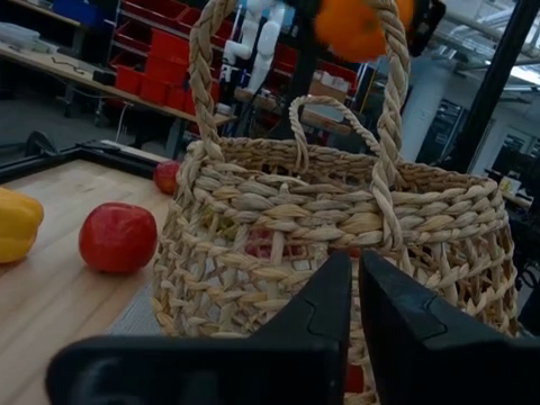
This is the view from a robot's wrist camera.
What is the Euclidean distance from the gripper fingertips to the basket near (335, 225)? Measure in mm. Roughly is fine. 55 mm
